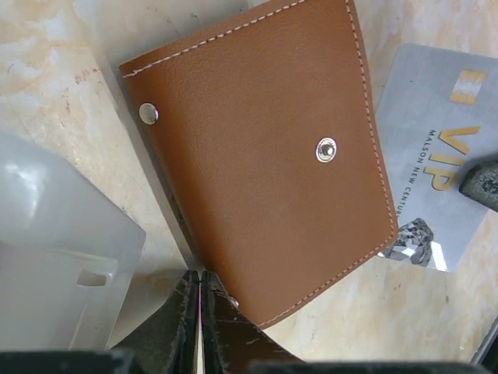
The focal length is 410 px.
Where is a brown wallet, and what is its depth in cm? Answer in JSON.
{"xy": [252, 97], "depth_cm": 13.1}
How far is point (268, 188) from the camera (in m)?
0.142
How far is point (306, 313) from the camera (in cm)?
20.0
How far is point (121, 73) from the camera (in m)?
0.122
